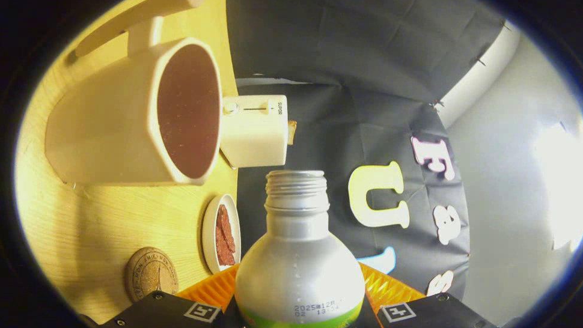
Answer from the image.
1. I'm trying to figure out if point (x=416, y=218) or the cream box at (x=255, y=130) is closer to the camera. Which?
cream box at (x=255, y=130)
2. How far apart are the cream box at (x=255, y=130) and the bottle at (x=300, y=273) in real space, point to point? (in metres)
0.351
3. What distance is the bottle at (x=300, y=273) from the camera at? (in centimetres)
6.8
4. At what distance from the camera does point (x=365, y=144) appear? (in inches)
35.4
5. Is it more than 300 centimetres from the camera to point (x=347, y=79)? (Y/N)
N
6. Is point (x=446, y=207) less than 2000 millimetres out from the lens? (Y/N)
Y
